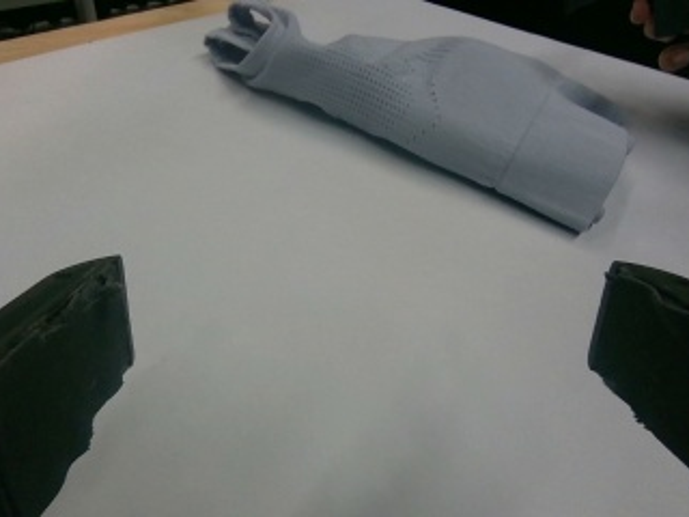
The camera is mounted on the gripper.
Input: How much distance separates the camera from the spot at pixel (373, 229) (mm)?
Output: It's roughly 254 millimeters from the lens.
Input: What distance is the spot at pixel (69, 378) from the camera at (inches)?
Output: The depth is 2.7 inches.
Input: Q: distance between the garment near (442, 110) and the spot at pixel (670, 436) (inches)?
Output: Roughly 9.5 inches in a straight line.
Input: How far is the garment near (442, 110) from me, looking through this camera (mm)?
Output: About 286 millimeters from the camera.
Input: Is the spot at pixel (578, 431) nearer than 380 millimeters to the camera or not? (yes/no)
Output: yes
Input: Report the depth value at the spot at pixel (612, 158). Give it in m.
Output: Close to 0.269 meters.
